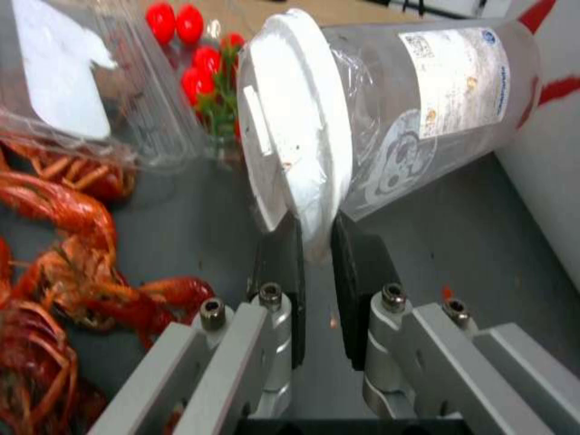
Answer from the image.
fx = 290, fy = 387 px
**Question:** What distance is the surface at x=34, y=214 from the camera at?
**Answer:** 15.4 centimetres or so.

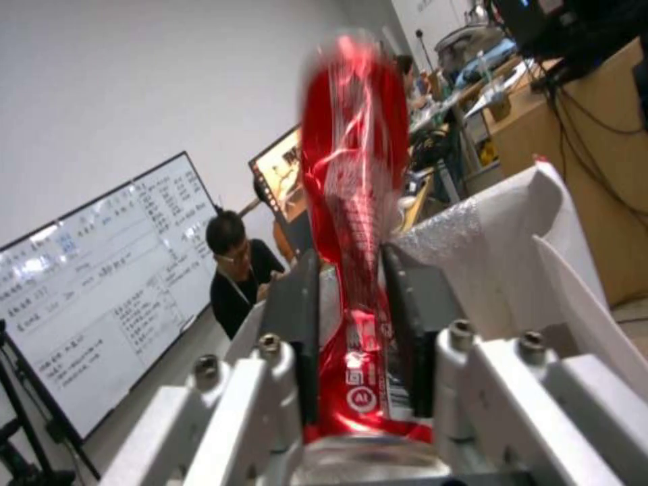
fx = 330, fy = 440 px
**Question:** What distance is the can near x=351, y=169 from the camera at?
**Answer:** 12.4 centimetres or so.

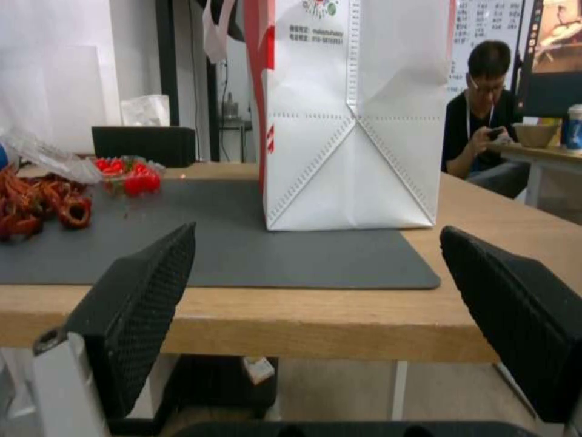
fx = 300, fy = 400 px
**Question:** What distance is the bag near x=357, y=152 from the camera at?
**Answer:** 32.5 centimetres or so.

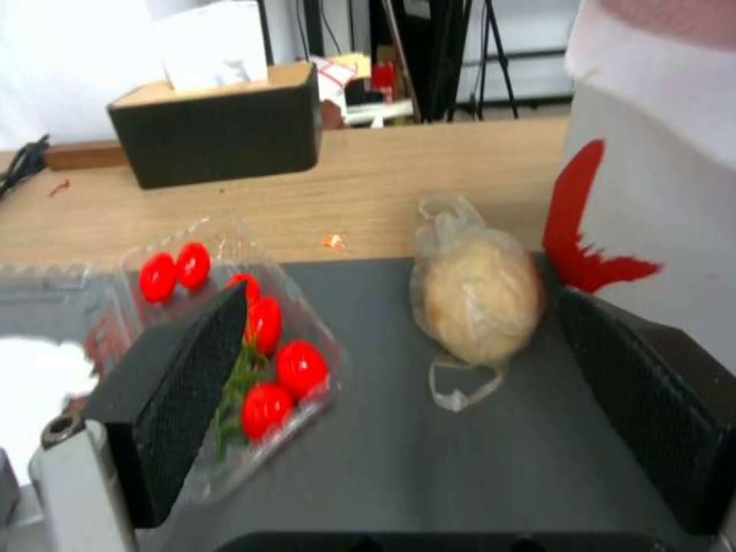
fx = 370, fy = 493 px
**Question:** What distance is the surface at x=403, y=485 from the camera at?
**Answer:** 20.6 centimetres or so.

